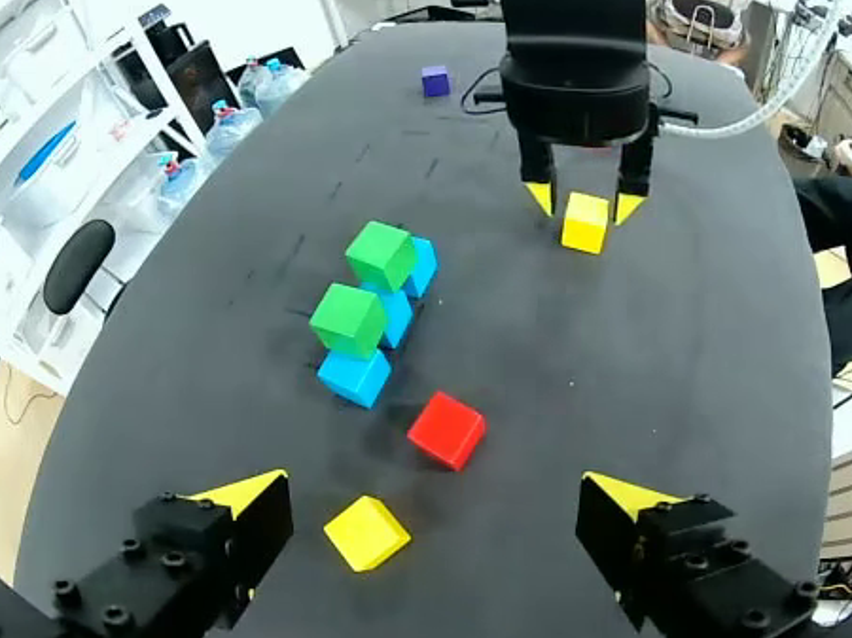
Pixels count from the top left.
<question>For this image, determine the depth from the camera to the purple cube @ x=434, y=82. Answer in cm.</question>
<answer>40.7</answer>
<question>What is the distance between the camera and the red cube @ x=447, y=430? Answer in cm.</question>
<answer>20.4</answer>
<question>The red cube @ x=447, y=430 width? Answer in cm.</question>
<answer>3.4</answer>
